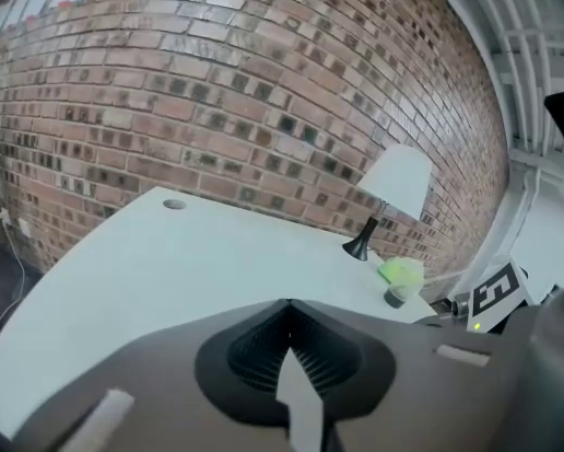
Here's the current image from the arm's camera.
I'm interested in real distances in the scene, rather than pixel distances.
Going straight from the point at (166, 102) to the point at (430, 149) covers 1.055 m.
Seen from the camera, the point at (430, 149) lies at a depth of 0.577 m.
Between the point at (216, 241) and the point at (325, 100), the one that lies farther from the camera is the point at (325, 100).
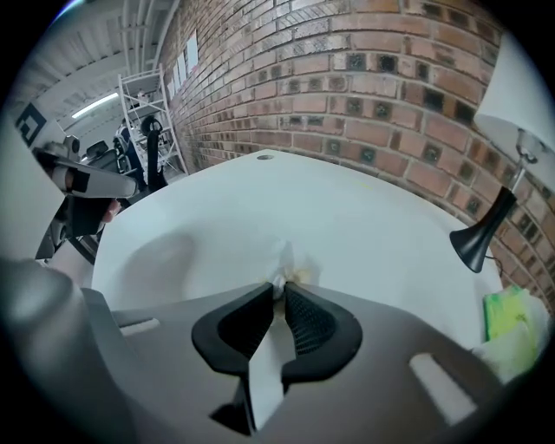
Going straight from the point at (204, 170) to the point at (388, 274) covers 0.476 m.
Seen from the camera, the point at (256, 212) lies at a depth of 0.198 m.
Between the point at (204, 170) and the point at (388, 274), the one that lies farther from the camera is the point at (204, 170).
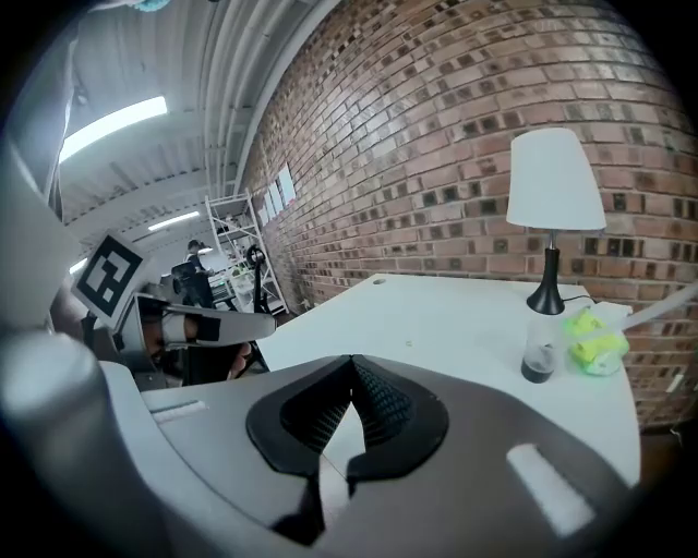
Going straight from the point at (221, 160) to the point at (290, 324) covers 2.834 m.
Seen from the camera, the point at (333, 252) lies at a depth of 1.037 m.
Between the point at (321, 319) and the point at (280, 192), the one that lies farther from the camera is the point at (280, 192).
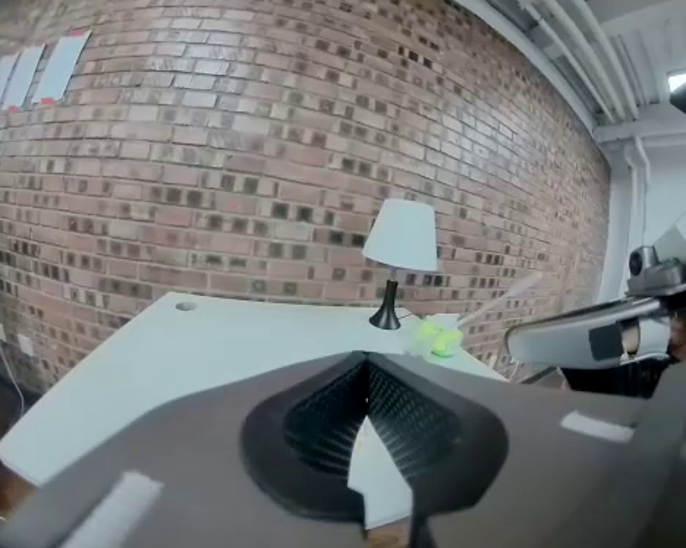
Going straight from the point at (484, 188) to the point at (471, 359) covers 0.767 m.
Seen from the camera, the point at (471, 359) lies at a depth of 0.479 m.
Between the point at (490, 248) and the point at (175, 263), the one that lies farther from the camera is the point at (490, 248).
